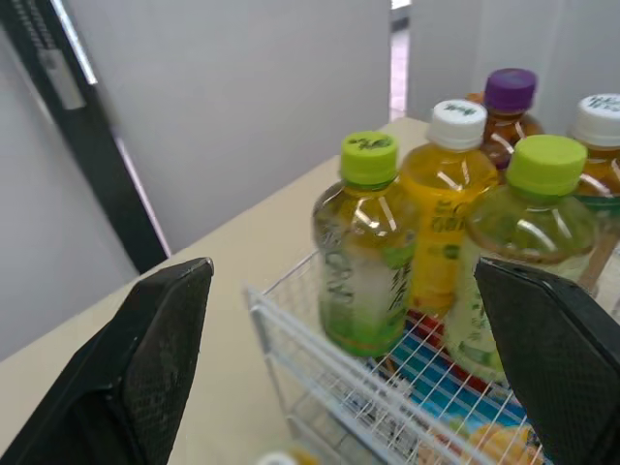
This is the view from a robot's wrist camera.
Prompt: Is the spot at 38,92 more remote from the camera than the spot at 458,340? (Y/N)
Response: Y.

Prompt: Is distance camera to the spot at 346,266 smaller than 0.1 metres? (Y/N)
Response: N.

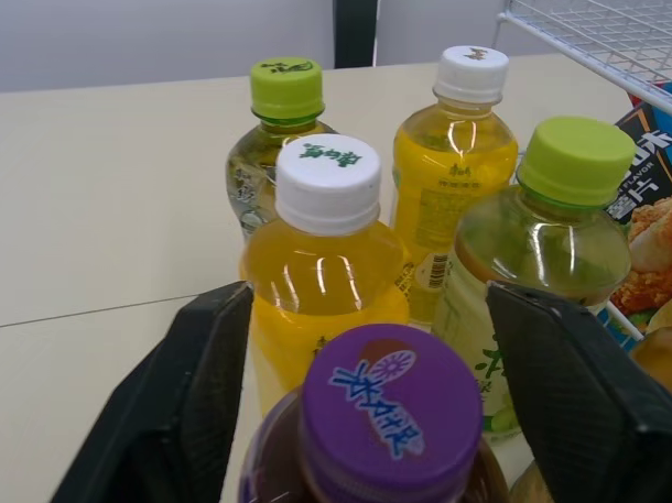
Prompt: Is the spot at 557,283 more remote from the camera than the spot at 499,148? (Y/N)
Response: N.

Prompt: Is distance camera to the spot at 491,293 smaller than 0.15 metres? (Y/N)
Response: Y.

